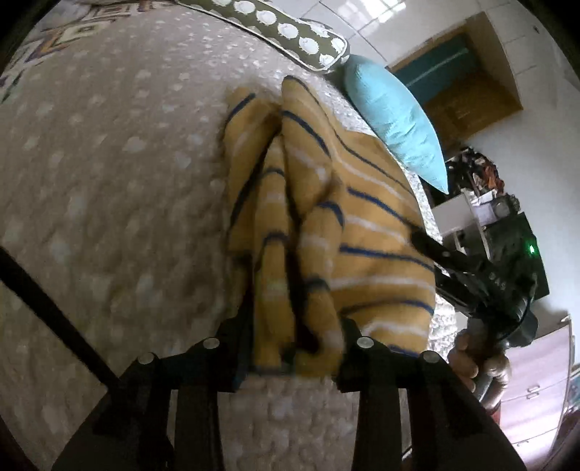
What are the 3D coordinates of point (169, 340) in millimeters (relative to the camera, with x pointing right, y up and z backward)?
(-60, -49, -94)

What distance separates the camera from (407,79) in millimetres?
2117

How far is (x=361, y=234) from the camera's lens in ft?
0.447

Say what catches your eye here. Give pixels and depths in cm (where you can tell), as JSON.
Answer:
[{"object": "turquoise pillow", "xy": [394, 120], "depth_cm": 40.6}, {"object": "yellow sweater", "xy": [362, 225], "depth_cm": 13.9}, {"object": "cabinet", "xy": [456, 215], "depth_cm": 145.4}, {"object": "dark bar", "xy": [54, 311]}, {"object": "beige quilted bedspread", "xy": [108, 180], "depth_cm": 9.6}]

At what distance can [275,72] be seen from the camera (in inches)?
11.50

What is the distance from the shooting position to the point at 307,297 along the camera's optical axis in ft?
0.282

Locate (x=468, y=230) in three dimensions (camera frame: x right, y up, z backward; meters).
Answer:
(1.451, 0.102, -1.358)

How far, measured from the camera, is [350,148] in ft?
0.549

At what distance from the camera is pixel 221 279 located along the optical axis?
0.415 ft

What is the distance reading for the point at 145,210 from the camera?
0.358 ft

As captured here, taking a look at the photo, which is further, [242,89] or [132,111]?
[242,89]

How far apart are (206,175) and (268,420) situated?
0.167 m

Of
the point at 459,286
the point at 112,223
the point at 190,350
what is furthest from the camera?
the point at 459,286

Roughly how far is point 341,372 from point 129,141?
17.8cm

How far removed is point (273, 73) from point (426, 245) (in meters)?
0.334

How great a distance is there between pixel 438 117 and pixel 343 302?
331.3 cm

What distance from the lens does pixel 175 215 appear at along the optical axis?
121mm

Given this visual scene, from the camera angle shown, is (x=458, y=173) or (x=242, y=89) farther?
(x=458, y=173)
